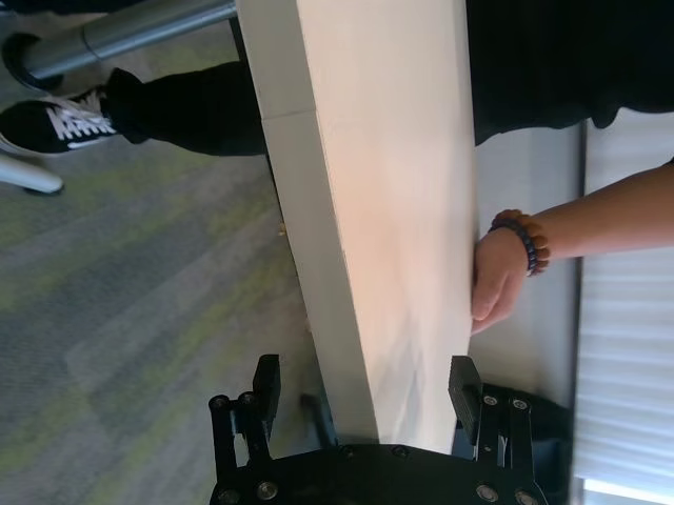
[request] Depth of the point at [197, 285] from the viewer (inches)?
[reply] About 45.6 inches
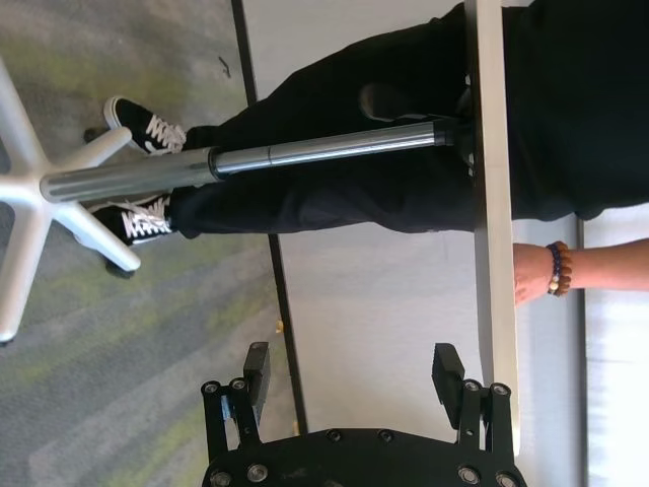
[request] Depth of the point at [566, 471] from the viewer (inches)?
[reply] About 48.6 inches
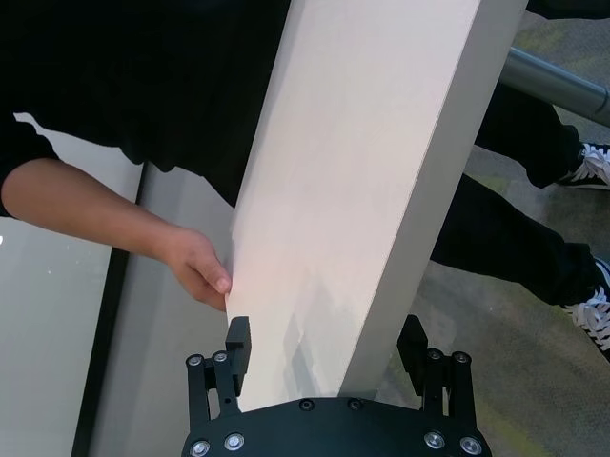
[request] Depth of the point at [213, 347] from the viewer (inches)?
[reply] About 55.1 inches
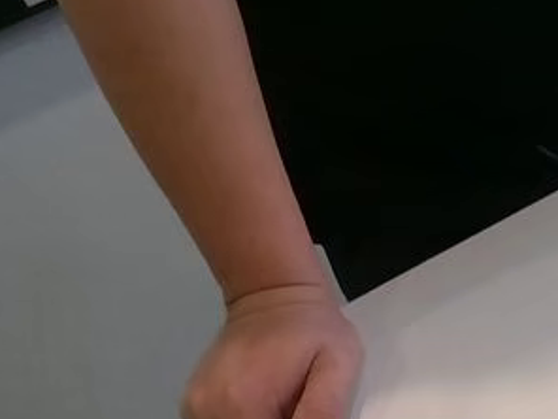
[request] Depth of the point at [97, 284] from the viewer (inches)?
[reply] About 49.9 inches
